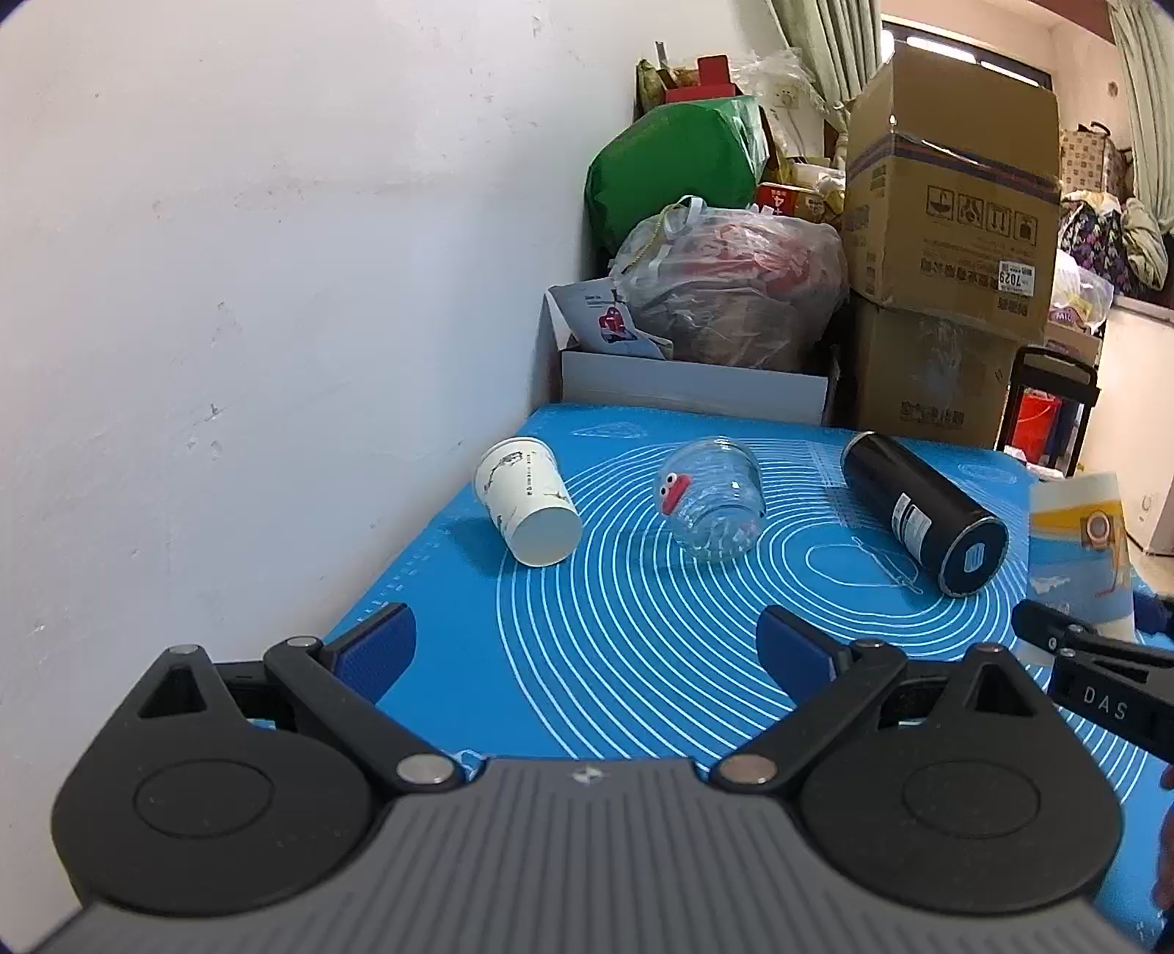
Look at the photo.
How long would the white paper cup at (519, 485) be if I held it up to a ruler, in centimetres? About 9.7 cm.
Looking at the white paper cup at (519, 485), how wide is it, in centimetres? About 5.4 cm.
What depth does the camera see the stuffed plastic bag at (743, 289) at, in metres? About 0.707 m.
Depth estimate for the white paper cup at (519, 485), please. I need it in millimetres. About 371 mm.
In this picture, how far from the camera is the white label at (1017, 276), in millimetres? About 507 mm.
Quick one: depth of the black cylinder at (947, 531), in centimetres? About 32.6 cm.
